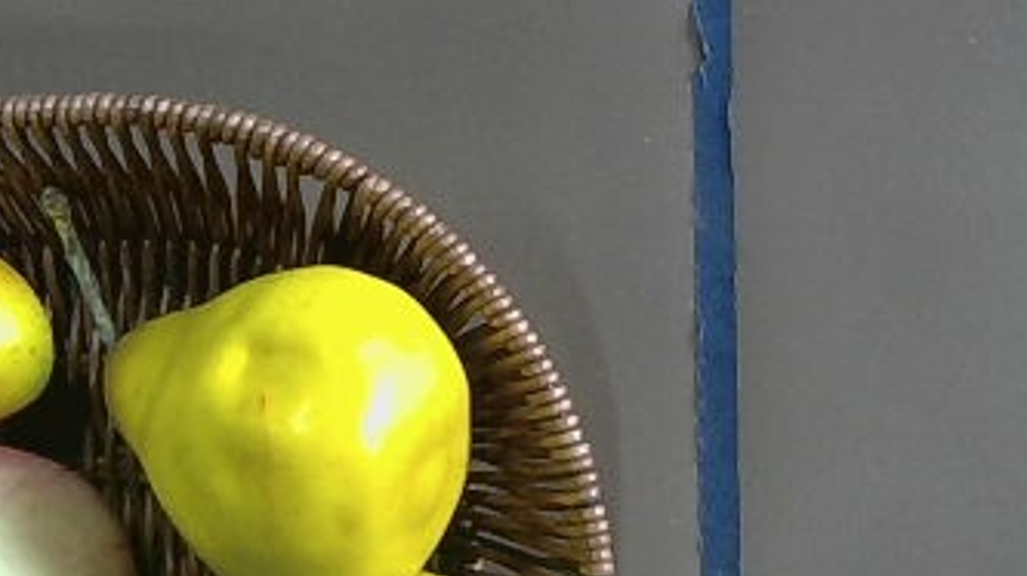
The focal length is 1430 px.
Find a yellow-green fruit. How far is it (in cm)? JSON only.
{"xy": [291, 408], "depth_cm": 28.4}
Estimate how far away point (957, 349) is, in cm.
35.5
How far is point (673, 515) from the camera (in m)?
0.361
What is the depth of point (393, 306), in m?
0.306
